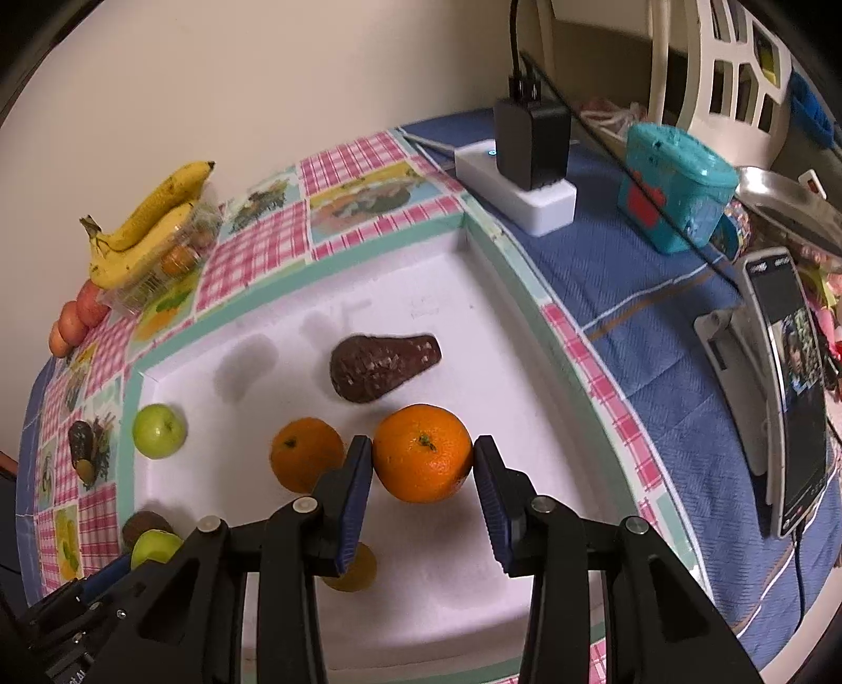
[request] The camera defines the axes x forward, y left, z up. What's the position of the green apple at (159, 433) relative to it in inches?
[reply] (6.0, 6.5, -1.8)
